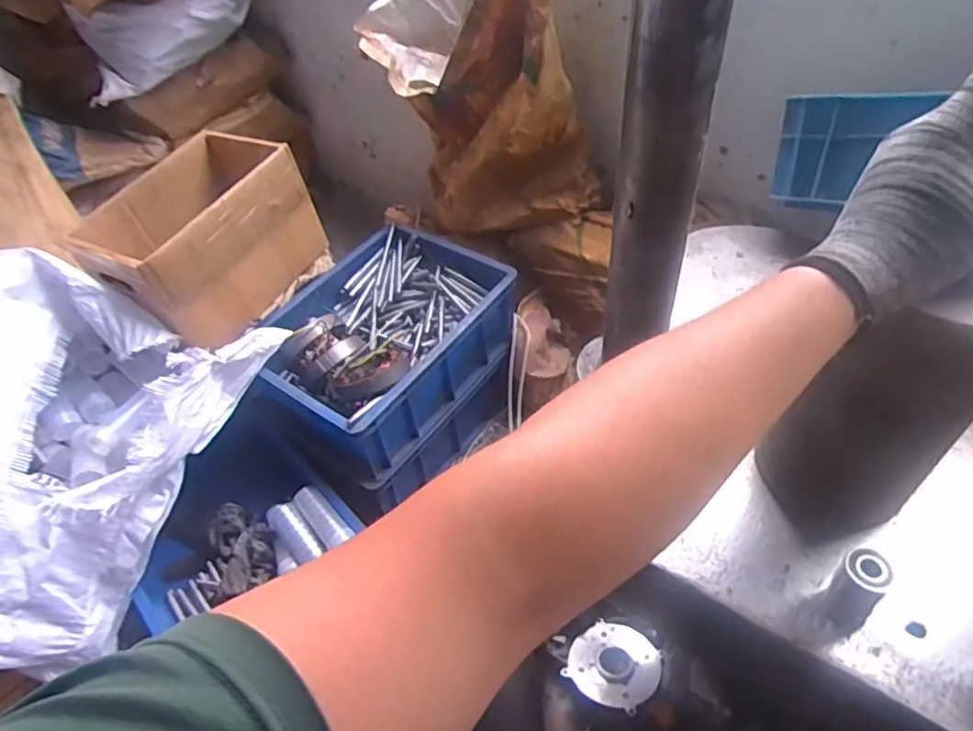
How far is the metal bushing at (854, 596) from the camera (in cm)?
48.8
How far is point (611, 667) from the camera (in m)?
0.848
